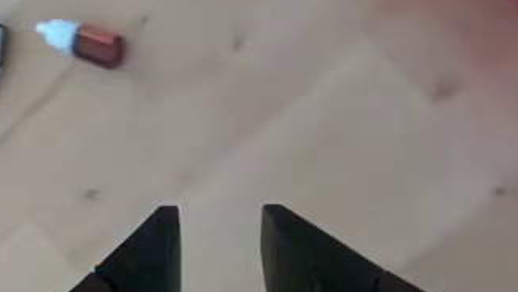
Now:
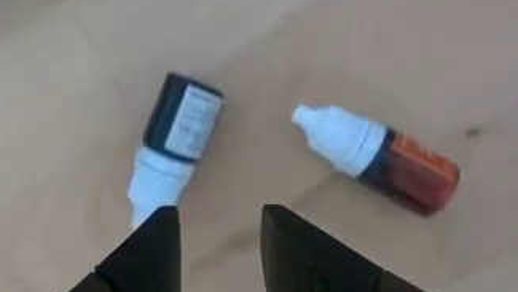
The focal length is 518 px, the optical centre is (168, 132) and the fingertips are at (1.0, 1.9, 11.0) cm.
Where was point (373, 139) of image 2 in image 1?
[69, 31]
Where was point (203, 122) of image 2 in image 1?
out of view
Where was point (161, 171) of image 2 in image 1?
out of view
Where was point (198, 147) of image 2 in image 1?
out of view
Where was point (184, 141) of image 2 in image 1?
out of view
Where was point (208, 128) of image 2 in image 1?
out of view
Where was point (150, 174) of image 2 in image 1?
out of view
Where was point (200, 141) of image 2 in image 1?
out of view
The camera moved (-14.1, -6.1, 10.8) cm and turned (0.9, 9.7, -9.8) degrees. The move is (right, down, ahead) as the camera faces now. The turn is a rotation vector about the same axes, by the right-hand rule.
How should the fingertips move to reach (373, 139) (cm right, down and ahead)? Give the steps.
In image 1: (69, 31)
Lens distortion: small
With the camera's turn undone = (69, 31) rotated by (-0.9, -9.7, 9.8) degrees = (-6, 11)
Shift in x = -6 - 373 = -379 px
Pixels from centre = -6 - 168 = -174 px
Depth = (focal length · move right - pixels from centre · move ahead) / shift = (518 · (-14.1) - (-174) · 10.8) / (-379) = (-7303.8 - (-1879.2)) / (-379) = -5424.6 / (-379) = 14.3 cm
Right of the camera = (x - centre x) · depth / focal length = (373 - 168) · 14.3 / 518 = 5.7 cm
Down from the camera = (y - centre y) · depth / focal length = (139 - 132) · 14.3 / 518 = 0.2 cm
Offset = (right, down, depth) - fingertips = (5.7, 0.2, 14.3) - (1.0, 1.9, 11.0) = (4.7, -1.7, 3.3) cm
Is that point where the fingertips would close? no
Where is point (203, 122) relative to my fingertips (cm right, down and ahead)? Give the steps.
In image 1: out of view, so can't triangulate
Depth by eye ≈ 14.8 cm
Right of the camera = (x - centre x) · depth / focal length = (203 - 168) · 14.8 / 518 = 1.0 cm
Down from the camera = (y - centre y) · depth / focal length = (122 - 132) · 14.8 / 518 = -0.3 cm
Offset = (right, down, depth) - fingertips = (1.0, -0.3, 14.8) - (1.0, 1.9, 11.0) = (0.0, -2.2, 3.8) cm
Is that point where the fingertips would close? no
